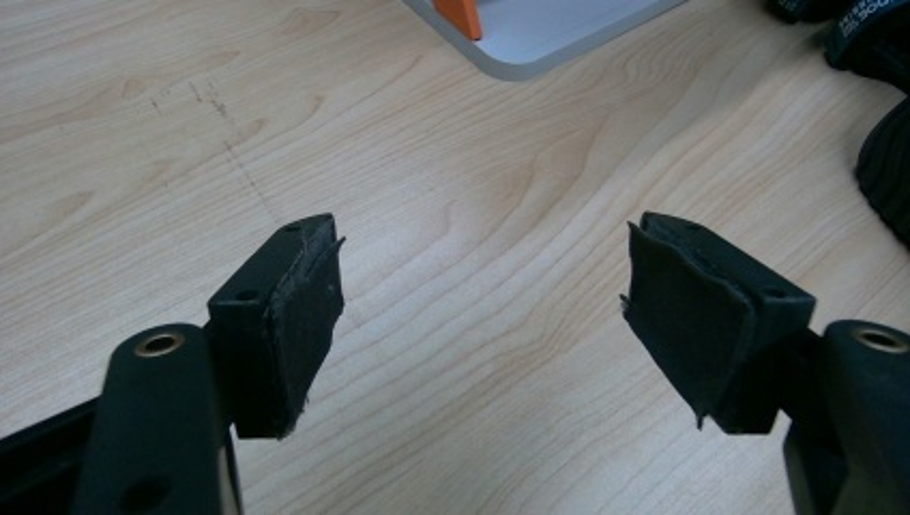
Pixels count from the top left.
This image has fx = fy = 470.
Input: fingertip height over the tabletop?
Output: 8.8 centimetres
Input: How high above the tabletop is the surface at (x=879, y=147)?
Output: 2.0 centimetres
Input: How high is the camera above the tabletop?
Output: 17.9 centimetres
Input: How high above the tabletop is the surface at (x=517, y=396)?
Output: 0.0 centimetres
